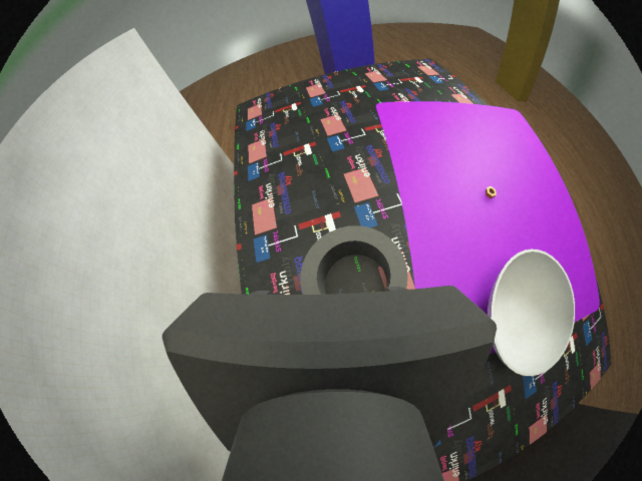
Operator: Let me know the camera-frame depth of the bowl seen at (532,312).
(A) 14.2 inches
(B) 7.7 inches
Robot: B
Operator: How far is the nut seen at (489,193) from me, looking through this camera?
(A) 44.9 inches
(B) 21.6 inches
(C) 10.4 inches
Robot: C
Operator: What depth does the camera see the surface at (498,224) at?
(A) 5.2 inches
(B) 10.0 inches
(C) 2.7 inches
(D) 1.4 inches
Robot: B
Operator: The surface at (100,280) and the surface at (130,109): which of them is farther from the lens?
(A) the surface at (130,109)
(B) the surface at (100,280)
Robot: A
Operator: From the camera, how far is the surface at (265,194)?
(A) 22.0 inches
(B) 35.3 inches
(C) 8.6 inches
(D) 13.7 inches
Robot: D
